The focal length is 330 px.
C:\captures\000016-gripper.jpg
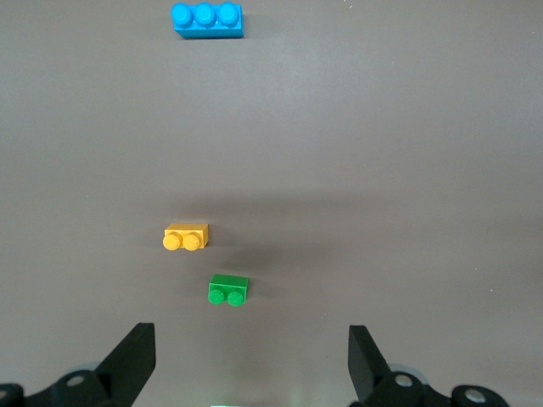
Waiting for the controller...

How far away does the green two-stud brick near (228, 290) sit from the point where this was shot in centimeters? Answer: 54.3 centimeters.
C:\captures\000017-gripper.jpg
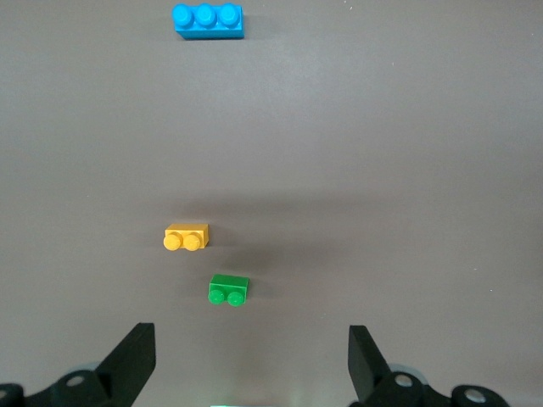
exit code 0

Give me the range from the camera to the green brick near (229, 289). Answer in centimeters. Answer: 54.4 centimeters.
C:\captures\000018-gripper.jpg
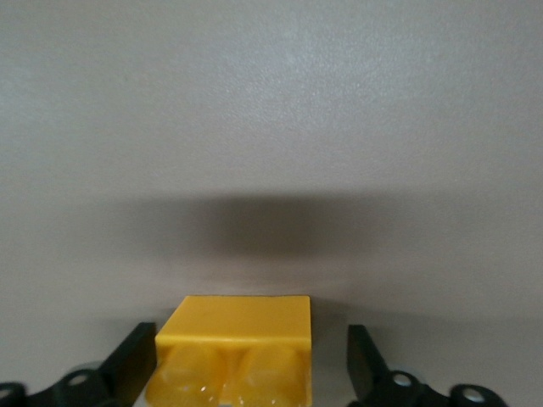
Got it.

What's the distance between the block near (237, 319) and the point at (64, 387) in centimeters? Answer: 6.5 centimeters.
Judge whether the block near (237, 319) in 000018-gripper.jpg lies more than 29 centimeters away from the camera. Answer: No.
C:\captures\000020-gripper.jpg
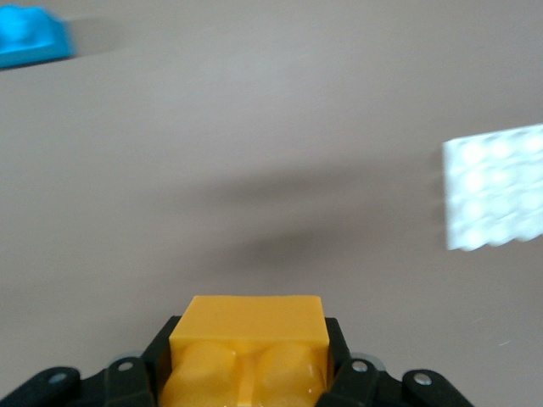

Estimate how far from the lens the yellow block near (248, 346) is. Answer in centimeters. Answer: 12.1 centimeters.
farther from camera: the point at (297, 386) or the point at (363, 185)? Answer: The point at (363, 185).
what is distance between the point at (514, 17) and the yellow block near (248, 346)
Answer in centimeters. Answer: 39.1 centimeters.
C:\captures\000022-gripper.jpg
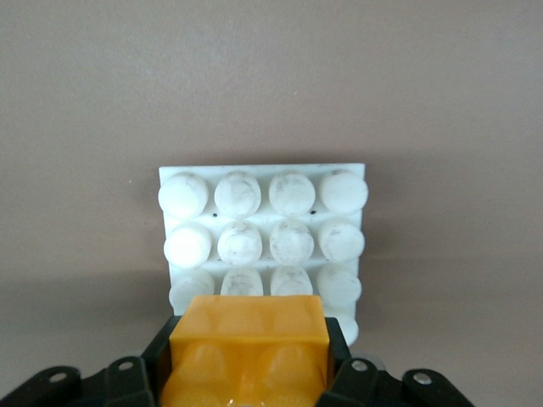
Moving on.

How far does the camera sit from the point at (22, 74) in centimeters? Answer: 17.5 centimeters.
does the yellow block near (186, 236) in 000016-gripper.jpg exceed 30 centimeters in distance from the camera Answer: Yes.
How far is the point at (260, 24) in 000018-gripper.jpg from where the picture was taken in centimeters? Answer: 12.9 centimeters.
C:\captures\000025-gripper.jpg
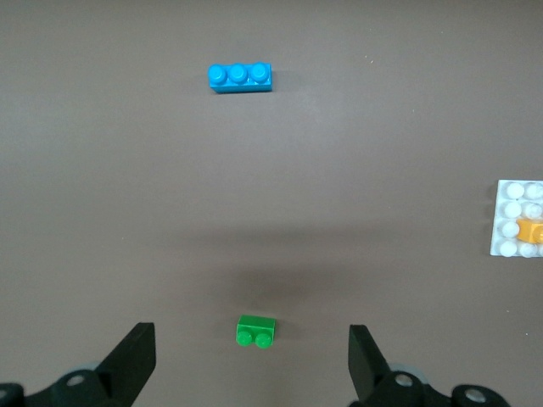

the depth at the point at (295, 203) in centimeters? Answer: 55.5 centimeters.
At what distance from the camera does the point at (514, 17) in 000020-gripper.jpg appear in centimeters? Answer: 31.7 centimeters.
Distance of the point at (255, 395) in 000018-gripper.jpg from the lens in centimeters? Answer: 11.3 centimeters.
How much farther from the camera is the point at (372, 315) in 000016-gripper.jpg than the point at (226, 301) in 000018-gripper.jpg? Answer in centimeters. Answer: 45.4 centimeters.
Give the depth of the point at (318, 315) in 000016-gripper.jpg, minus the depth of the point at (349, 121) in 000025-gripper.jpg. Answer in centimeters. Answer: 8.9 centimeters.
